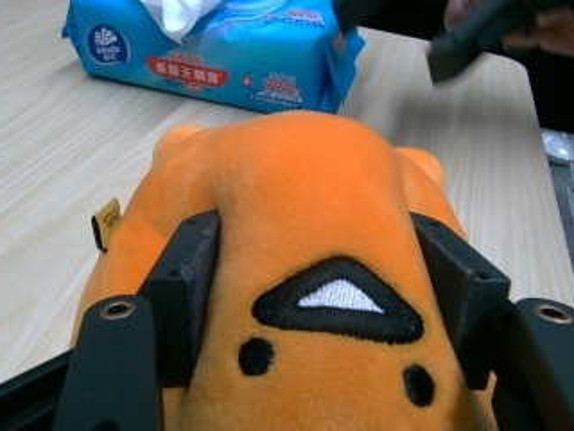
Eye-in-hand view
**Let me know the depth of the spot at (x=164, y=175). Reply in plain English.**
Looks like 12.5 centimeters.

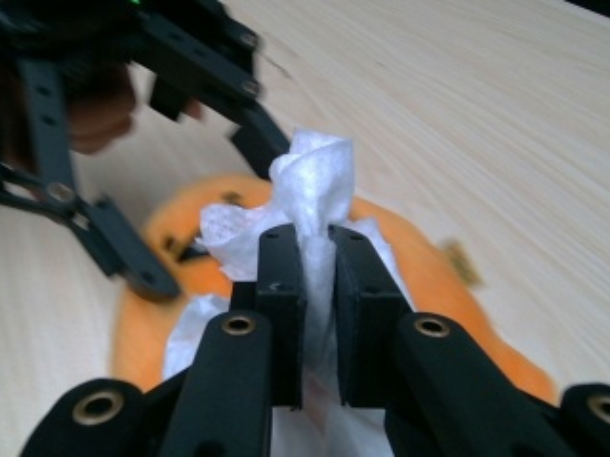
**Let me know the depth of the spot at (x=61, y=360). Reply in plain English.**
Looks like 18.8 centimeters.

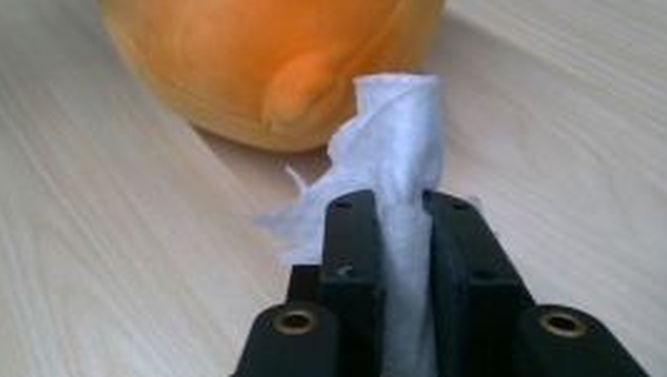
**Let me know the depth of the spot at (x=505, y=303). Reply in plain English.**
Looks like 7.1 centimeters.

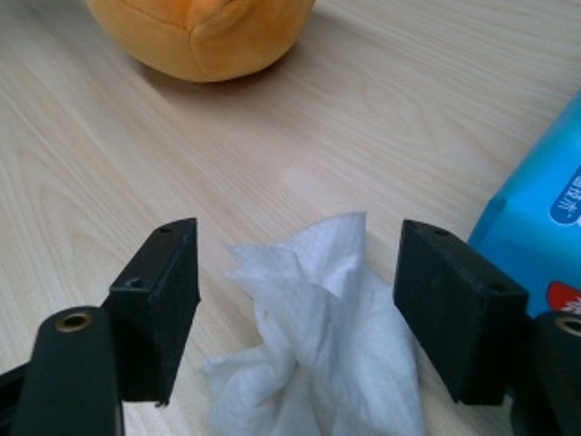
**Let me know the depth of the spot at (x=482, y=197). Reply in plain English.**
Looks like 18.7 centimeters.

